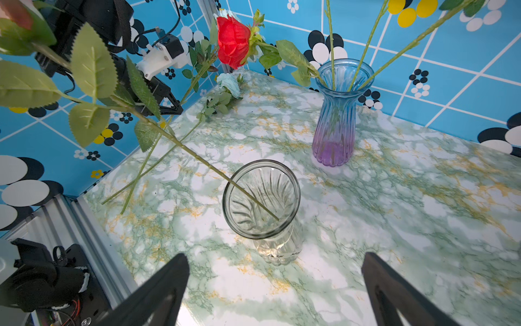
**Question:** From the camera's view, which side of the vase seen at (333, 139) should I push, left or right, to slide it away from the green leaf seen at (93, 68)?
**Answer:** Left.

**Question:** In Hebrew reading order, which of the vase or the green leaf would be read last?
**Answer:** The green leaf.

